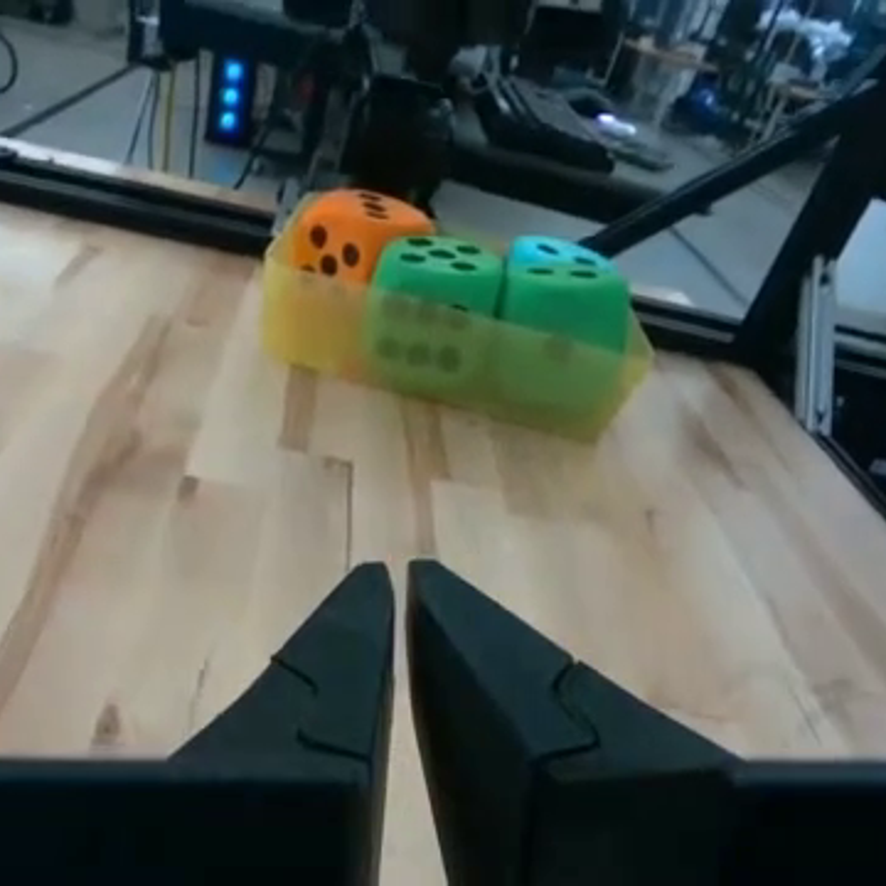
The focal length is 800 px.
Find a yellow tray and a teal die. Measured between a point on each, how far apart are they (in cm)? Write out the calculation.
Yellow tray: pixel (505, 370), depth ≈ 50.4 cm
Teal die: pixel (439, 274), depth ≈ 48.9 cm
Gap in the image plane ≈ 7.2 cm
Depth gap = 50.4 - 48.9 = 1.5 cm
Distance = √(gap in the image plane² + depth gap²) = √(7.2² + 1.5²) = 7.4 cm
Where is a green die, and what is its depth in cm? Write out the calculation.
Location: (564, 299)
Edges: (508, 327), (625, 344)
Size in the image = √((625 - 508)² + (344 - 327)²) = 118 px
Real size ≈ 7.5 cm
Distance from the camera = focal length · real size / size in the image = 800 · 7.5 / 118 = 50.8 cm
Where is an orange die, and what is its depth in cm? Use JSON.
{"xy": [353, 222], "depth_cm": 55.4}
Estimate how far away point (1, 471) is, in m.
0.38
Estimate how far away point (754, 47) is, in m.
4.32
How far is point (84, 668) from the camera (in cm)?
29.4
